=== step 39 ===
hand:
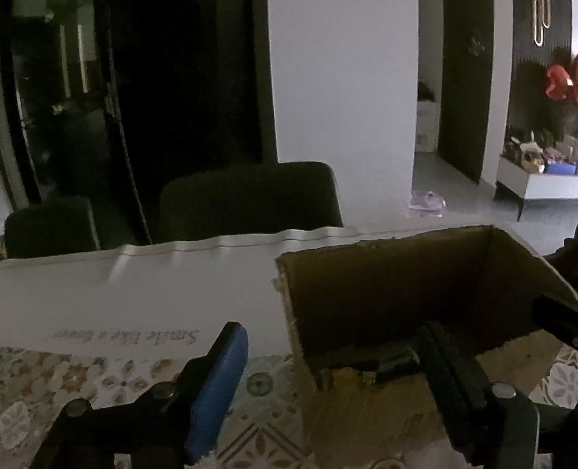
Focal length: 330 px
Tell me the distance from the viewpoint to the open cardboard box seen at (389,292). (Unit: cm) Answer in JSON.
{"answer_cm": 31.0}
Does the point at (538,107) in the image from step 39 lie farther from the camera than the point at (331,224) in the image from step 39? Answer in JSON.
{"answer": true}
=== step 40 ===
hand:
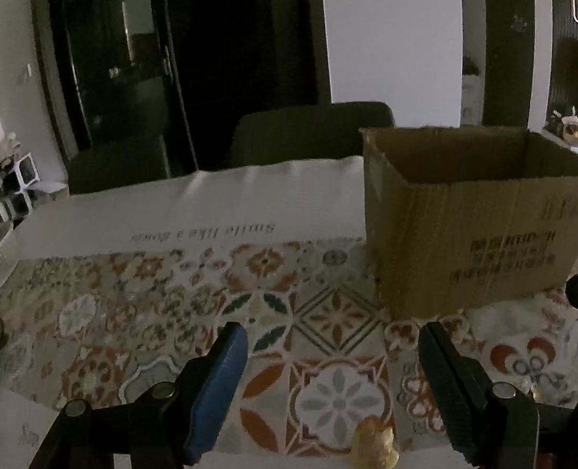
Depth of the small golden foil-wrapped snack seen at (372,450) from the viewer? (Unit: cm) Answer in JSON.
{"answer_cm": 18.6}
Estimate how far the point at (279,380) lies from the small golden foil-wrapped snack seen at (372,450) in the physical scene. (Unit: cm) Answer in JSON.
{"answer_cm": 10.8}
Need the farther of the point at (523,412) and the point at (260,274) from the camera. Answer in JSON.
{"answer": "point at (260,274)"}
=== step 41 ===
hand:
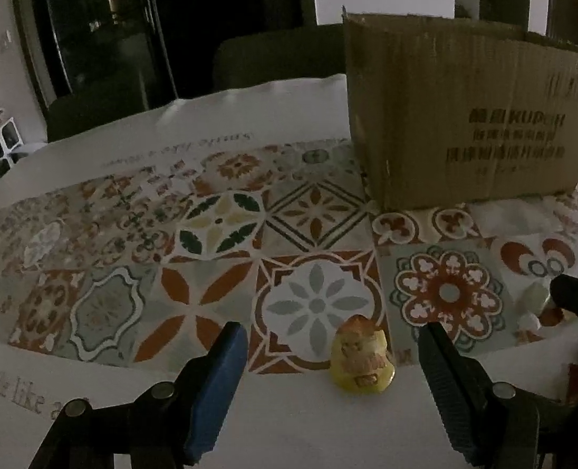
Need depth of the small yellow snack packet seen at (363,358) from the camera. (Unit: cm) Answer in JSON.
{"answer_cm": 15.8}
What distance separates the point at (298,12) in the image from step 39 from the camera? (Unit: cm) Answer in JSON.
{"answer_cm": 100.8}
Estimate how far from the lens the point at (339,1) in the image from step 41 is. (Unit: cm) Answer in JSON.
{"answer_cm": 103.8}
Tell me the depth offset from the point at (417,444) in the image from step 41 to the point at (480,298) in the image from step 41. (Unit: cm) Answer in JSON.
{"answer_cm": 5.5}
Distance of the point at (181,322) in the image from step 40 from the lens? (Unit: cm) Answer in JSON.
{"answer_cm": 34.6}
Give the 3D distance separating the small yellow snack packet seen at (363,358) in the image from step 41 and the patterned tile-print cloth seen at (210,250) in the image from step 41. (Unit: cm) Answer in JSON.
{"answer_cm": 15.9}
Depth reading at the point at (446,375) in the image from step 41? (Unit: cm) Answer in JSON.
{"answer_cm": 8.1}
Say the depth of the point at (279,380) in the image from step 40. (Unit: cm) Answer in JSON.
{"answer_cm": 26.9}
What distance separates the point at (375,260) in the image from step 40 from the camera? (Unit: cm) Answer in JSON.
{"answer_cm": 35.7}
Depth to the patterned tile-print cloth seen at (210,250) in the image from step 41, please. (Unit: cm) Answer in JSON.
{"answer_cm": 26.7}
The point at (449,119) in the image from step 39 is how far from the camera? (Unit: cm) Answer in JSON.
{"answer_cm": 283.0}
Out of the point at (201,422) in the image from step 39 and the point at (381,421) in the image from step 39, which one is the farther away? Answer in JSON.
{"answer": "point at (381,421) in the image from step 39"}
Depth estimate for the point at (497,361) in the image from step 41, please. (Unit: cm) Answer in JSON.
{"answer_cm": 15.2}
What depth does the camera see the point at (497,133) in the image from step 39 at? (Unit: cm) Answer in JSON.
{"answer_cm": 206.8}
